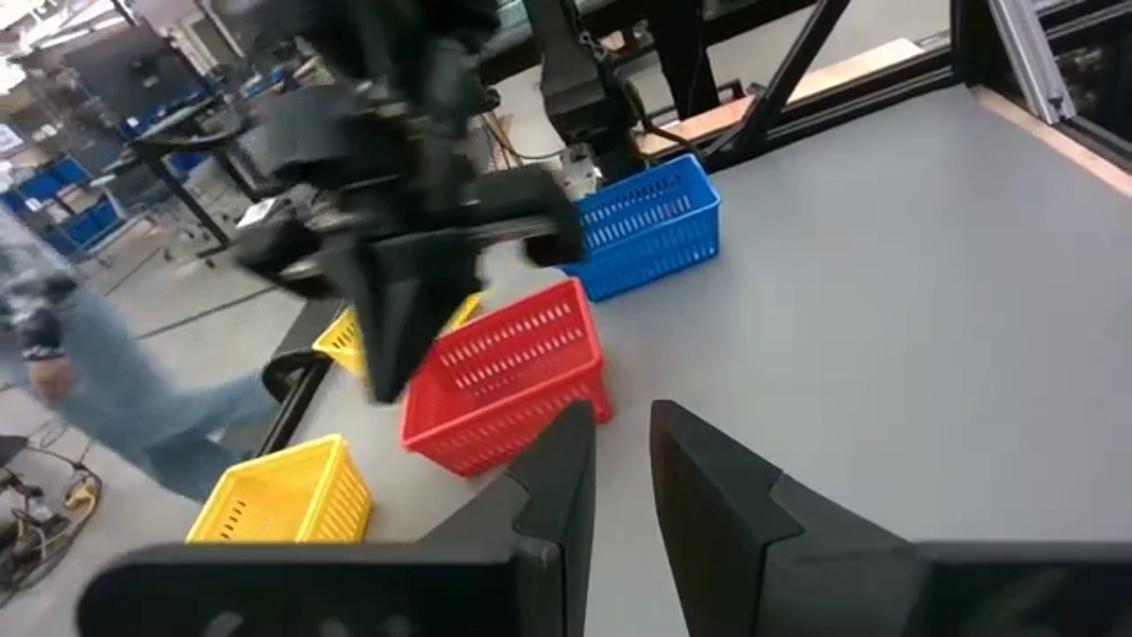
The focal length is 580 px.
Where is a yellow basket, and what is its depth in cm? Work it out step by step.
Position in the image: (289, 496)
Edges: (214, 489), (367, 489)
Apparent size = 367 − 214 = 153 px
Real size ≈ 13.2 cm
Distance from the camera = focal length × real size / apparent size = 580 × 13.2 / 153 = 50.0 cm
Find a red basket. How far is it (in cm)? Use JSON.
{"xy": [513, 365], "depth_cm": 51.6}
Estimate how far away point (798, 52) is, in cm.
59.0
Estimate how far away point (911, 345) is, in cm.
38.1
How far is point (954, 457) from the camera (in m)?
0.317
